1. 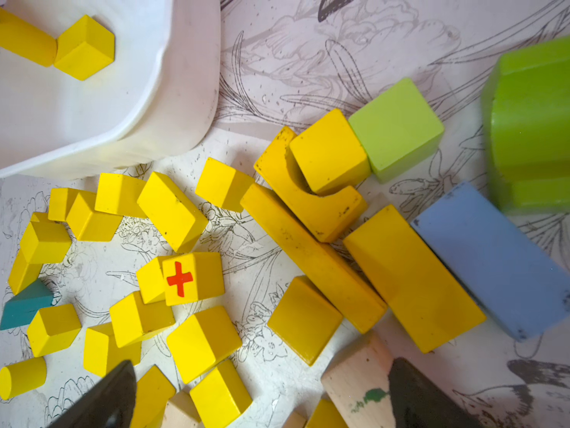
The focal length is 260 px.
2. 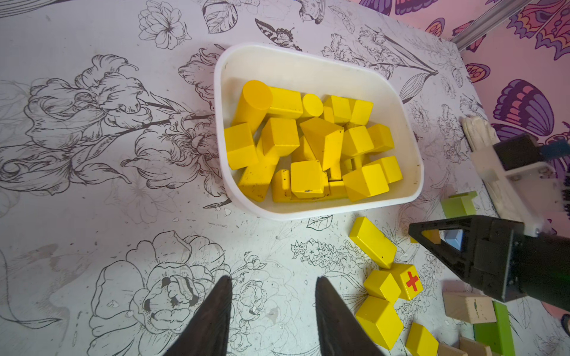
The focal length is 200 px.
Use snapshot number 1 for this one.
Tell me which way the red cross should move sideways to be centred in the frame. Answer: Right
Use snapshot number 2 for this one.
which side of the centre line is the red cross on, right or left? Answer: Right
